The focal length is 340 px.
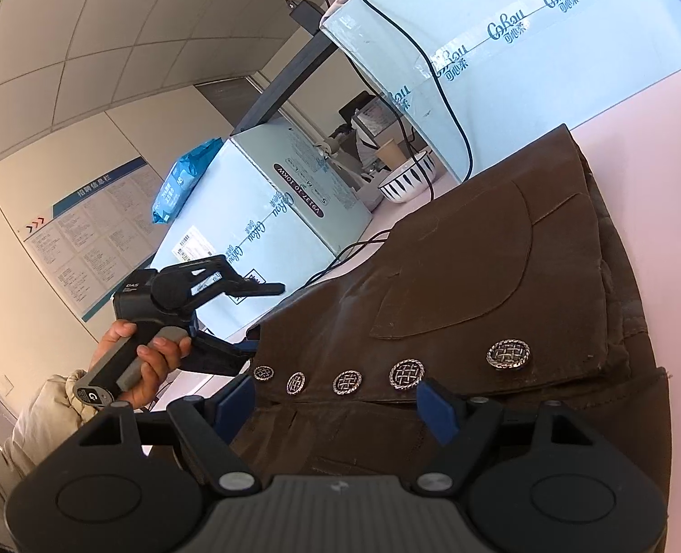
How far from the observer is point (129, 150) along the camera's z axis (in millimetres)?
2160

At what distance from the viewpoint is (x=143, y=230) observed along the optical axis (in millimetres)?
2032

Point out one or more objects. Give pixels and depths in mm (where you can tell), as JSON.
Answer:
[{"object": "blue pack", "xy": [186, 179], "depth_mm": 520}, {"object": "brown leather garment", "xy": [450, 288]}]

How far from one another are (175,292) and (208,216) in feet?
1.08

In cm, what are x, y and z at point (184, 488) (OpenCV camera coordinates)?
(-2.9, 3.9, 5.0)

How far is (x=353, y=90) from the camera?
11.888 ft

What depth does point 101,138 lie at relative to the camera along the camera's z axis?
2.00 metres

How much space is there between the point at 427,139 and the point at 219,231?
415mm

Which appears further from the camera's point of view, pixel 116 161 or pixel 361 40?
pixel 116 161

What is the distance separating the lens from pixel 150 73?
2202 millimetres

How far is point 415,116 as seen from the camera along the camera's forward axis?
14.29 inches

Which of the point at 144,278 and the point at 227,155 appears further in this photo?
the point at 227,155

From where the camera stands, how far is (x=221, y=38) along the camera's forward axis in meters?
2.55

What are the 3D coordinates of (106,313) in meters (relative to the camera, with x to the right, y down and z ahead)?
(-1.374, 0.191, 1.637)

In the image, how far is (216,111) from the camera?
3.08m

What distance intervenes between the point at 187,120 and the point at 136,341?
3.16m

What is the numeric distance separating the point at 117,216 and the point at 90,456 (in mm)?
2416

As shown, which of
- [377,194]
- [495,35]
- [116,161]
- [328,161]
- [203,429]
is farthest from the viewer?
[116,161]
